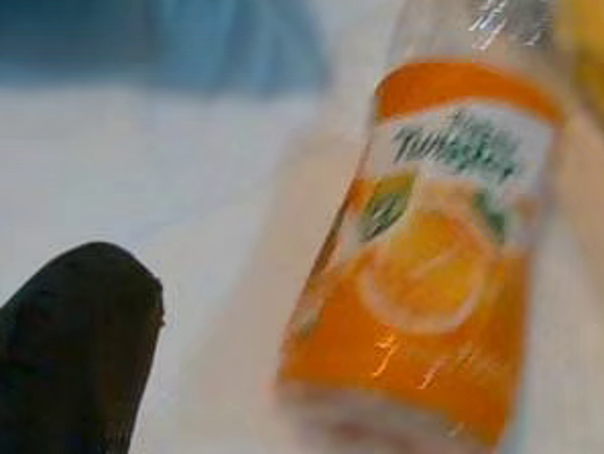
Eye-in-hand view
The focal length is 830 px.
Operator: From the camera's point of view, is pixel <348, 281> more than 370 mm away?
Robot: no
Operator: Estimate depth: pixel <373, 235>. Measure in millimeters. A rough figure will do.
Robot: approximately 194 mm
Operator: How far from the camera would you say pixel <208, 143> is in millimeters? A rough figure will do.
Robot: approximately 257 mm
Operator: Tell which is farther away: pixel <395, 381> or pixel <208, 304>.
Robot: pixel <208, 304>
